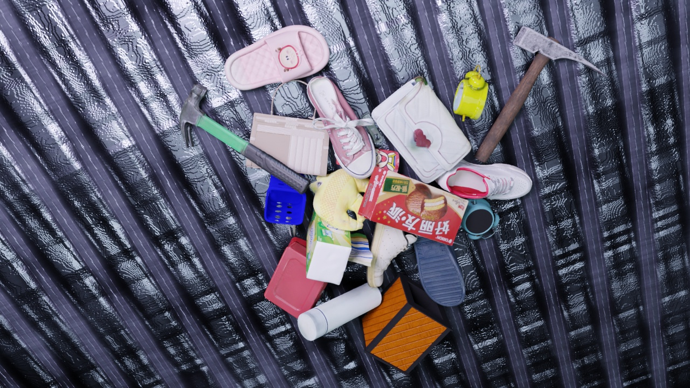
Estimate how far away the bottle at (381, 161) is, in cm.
111.8
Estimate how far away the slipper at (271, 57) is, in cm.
101.9
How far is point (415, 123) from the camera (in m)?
1.033
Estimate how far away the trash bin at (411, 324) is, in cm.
126.0
